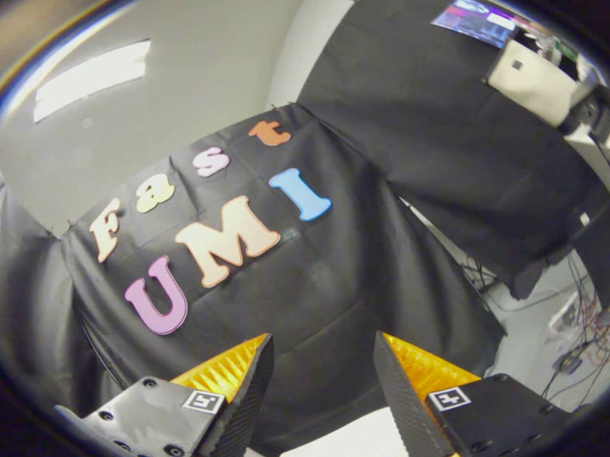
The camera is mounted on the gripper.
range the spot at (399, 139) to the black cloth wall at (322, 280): 75.1 centimetres
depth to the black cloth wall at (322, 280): 79.2 centimetres
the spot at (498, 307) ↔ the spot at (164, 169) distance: 188.6 centimetres
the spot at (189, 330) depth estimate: 69.9 centimetres
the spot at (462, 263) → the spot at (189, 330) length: 118.6 centimetres
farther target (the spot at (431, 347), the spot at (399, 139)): the spot at (399, 139)
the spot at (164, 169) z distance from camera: 107.7 centimetres
